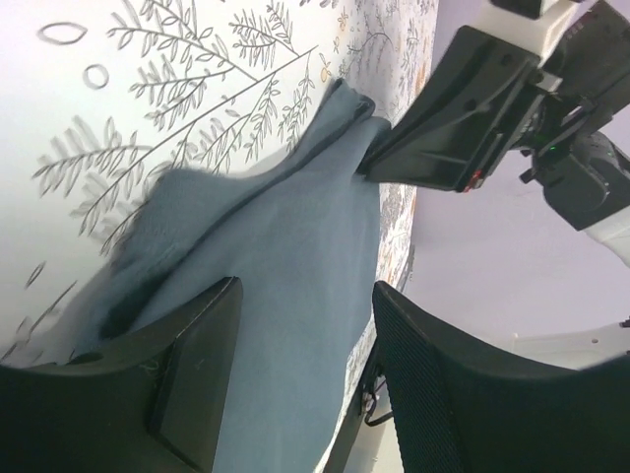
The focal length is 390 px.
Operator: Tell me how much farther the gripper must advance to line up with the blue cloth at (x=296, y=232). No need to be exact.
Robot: Still 4 cm.
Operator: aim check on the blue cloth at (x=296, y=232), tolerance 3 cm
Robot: yes
